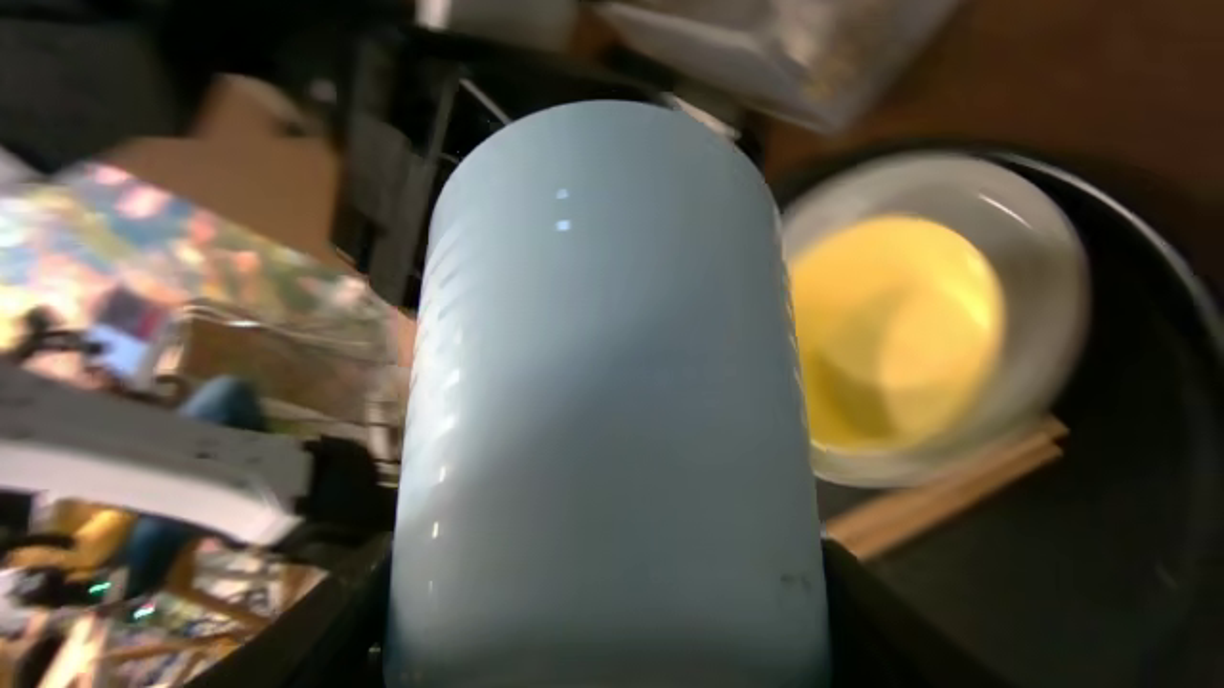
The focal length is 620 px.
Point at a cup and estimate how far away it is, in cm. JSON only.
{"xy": [603, 383], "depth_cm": 7.1}
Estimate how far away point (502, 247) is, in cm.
8.3
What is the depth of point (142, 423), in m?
0.37
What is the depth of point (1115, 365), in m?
0.26
